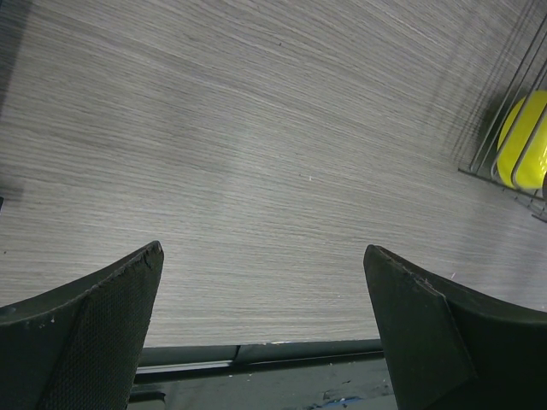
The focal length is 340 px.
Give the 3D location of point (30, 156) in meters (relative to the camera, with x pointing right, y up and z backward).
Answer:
(-0.153, 0.031, -0.208)

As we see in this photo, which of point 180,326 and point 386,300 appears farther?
point 180,326

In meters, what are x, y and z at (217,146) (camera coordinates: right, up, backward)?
(-0.044, 0.047, -0.259)

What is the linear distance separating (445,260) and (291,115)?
29.9cm

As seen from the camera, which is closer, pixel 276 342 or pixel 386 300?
pixel 386 300

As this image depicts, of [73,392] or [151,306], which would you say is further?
[151,306]

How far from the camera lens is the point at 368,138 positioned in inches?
12.62

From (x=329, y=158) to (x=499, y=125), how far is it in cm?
24.7

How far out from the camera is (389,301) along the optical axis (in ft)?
0.389

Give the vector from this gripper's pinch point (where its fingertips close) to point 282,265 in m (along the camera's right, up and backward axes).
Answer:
(0.011, -0.037, -0.171)

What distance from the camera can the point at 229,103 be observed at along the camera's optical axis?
25.3 cm

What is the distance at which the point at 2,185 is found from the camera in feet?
0.677

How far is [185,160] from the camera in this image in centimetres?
25.1

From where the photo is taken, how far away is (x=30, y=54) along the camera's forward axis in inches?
7.62

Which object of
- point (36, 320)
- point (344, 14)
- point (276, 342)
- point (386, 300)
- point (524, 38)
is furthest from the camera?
point (524, 38)

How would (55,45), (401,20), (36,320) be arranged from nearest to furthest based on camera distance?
(36,320) → (55,45) → (401,20)

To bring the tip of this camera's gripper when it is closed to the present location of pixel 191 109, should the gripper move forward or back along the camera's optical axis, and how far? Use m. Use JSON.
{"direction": "forward", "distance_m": 0.093}

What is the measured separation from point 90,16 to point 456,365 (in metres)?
0.249

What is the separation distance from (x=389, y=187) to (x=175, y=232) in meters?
0.220

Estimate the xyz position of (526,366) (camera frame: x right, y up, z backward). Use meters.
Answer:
(0.045, -0.028, -0.059)

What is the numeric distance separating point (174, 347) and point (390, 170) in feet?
0.880

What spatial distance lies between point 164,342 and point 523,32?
49.4 centimetres

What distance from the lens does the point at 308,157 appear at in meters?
0.297

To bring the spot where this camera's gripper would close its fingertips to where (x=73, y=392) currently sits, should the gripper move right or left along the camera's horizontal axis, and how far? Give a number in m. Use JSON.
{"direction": "left", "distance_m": 0.045}

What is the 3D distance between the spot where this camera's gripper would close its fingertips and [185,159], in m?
0.131

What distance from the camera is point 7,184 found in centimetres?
20.7

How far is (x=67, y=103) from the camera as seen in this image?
0.684 ft
